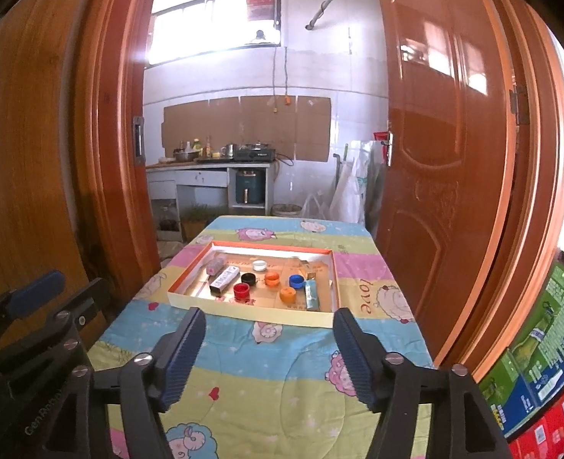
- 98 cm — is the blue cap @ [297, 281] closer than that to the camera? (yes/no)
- Yes.
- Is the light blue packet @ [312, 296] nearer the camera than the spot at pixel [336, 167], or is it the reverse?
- The light blue packet @ [312, 296].
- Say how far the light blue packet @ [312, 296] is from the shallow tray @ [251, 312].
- About 11.6 cm.
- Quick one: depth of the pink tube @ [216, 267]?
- About 48.0 cm.
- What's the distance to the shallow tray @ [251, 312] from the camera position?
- About 35.7 cm.
